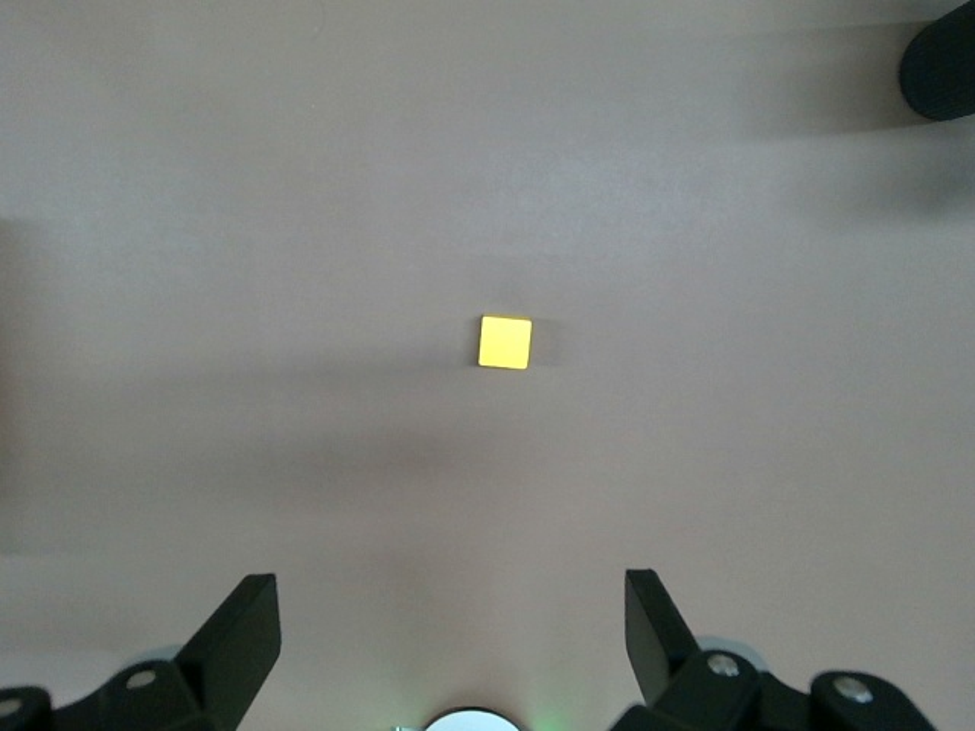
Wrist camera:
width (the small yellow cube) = 4.8 centimetres
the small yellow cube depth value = 58.7 centimetres
